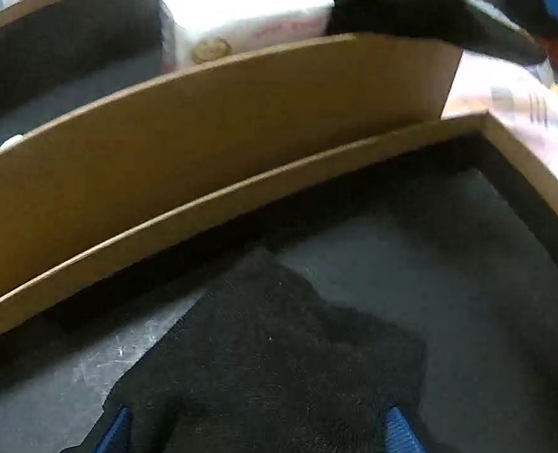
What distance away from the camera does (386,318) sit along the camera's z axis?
135 mm

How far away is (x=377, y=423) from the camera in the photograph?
4.25 inches

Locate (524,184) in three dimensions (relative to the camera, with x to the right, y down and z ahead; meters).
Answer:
(0.127, -0.028, 0.173)

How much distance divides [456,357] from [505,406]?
0.093 feet

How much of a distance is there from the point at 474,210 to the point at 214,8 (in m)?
0.144

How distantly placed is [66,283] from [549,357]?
189 millimetres

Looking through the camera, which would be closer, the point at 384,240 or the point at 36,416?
the point at 36,416

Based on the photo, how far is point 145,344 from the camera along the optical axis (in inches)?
4.81

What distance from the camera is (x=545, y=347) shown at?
0.130 metres

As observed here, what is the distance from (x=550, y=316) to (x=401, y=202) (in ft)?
0.286

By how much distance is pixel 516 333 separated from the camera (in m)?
0.134

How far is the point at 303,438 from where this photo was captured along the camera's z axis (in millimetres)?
104

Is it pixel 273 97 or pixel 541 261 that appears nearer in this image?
pixel 273 97

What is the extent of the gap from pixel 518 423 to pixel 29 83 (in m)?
0.366

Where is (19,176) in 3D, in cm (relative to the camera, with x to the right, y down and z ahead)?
(-7.1, -1.7, 9.0)

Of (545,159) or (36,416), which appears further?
(545,159)

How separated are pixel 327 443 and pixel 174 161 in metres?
0.101

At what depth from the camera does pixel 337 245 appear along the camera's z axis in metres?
0.153

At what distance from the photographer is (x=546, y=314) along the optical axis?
0.140 meters

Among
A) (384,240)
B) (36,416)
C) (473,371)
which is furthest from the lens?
(384,240)

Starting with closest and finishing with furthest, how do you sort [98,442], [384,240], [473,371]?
[98,442]
[473,371]
[384,240]

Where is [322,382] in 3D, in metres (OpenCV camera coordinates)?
(0.014, 0.049, 0.116)

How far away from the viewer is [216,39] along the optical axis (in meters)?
0.107
